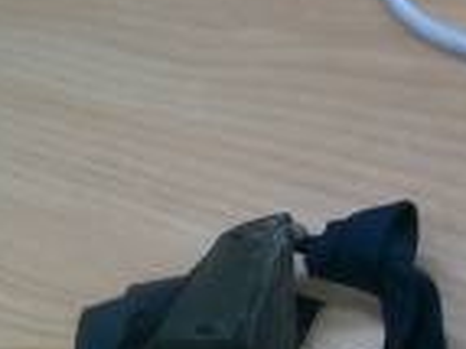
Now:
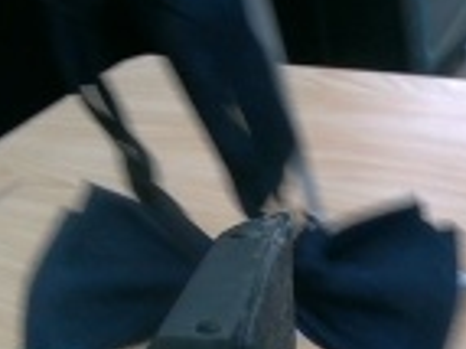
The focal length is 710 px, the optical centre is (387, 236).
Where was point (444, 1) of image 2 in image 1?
out of view
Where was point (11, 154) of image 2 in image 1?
out of view
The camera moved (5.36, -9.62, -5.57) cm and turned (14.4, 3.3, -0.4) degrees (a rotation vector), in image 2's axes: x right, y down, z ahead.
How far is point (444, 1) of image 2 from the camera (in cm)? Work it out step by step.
Same point in image 1: out of view, so can't triangulate
Estimated depth ≈ 182.5 cm
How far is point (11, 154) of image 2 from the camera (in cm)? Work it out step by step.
Same point in image 1: out of view, so can't triangulate
Estimated depth ≈ 53.5 cm
